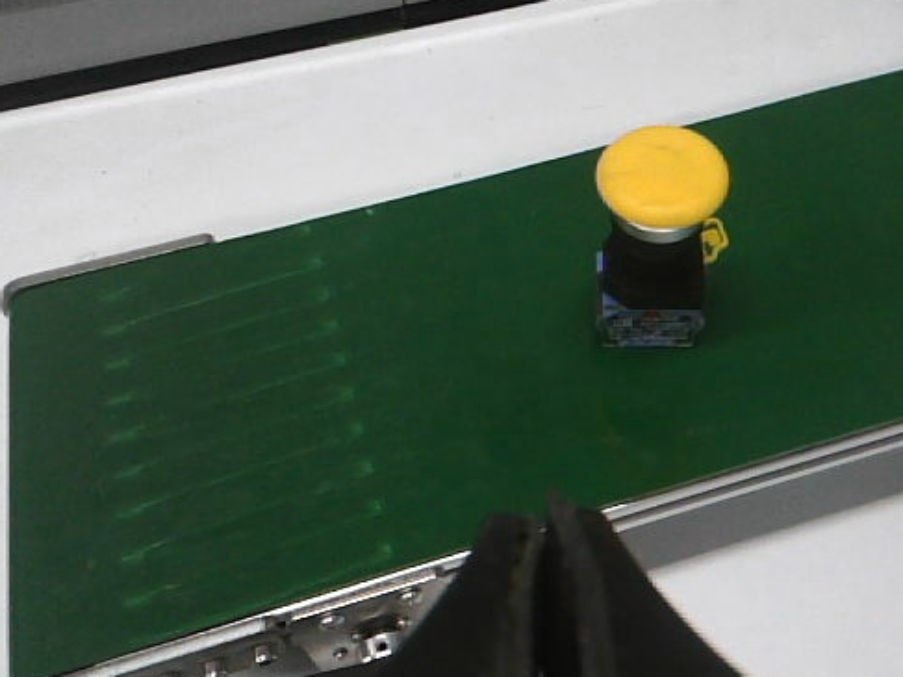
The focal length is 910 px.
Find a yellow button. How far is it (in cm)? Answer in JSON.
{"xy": [662, 177], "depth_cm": 25.6}
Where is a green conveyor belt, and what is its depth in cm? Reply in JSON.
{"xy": [271, 418], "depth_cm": 30.8}
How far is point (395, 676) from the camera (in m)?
0.077
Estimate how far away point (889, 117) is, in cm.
37.2
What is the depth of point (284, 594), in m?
0.275
